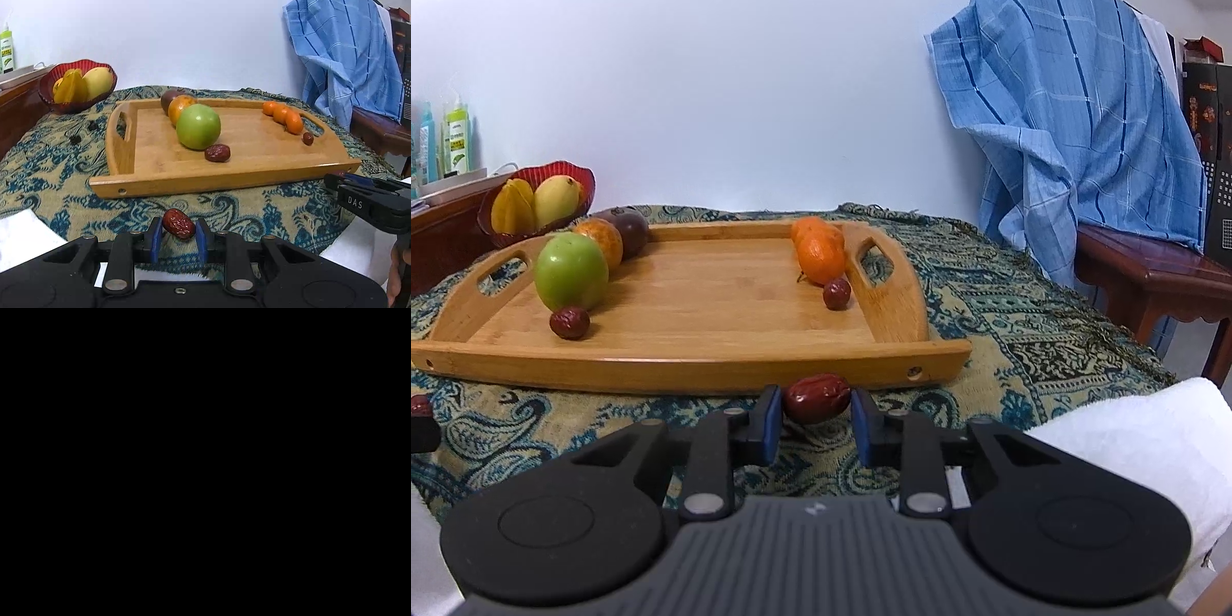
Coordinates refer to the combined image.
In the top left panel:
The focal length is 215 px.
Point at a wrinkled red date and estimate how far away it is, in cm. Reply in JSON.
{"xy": [178, 227], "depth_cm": 15.2}
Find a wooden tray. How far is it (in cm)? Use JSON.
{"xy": [253, 173], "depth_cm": 22.5}
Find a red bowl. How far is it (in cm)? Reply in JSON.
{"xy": [77, 87], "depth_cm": 42.5}
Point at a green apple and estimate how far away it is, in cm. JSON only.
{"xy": [198, 126], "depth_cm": 25.9}
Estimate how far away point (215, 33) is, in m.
0.649
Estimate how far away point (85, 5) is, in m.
0.521
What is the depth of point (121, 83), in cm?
70.9
